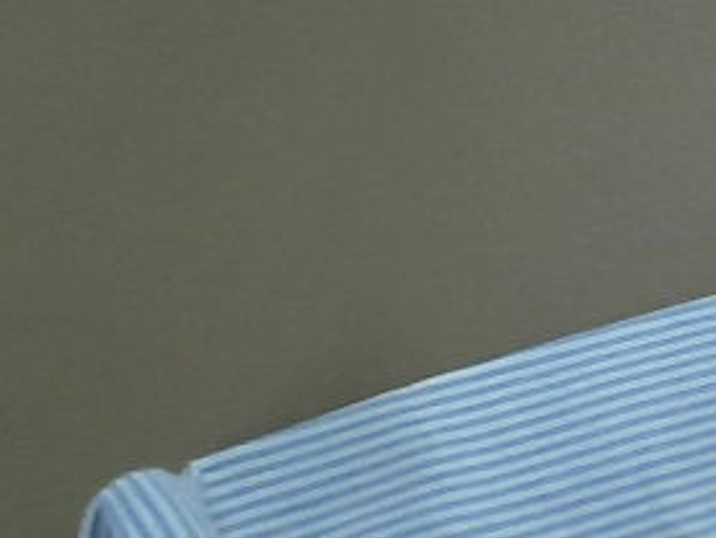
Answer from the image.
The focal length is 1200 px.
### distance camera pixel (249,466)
Roughly 20.0 cm.

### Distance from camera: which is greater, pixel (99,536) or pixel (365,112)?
Pixel (365,112).

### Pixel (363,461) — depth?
Roughly 20.4 cm.

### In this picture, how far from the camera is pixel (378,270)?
Roughly 21.8 cm.

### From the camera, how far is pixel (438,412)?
Roughly 21.0 cm.

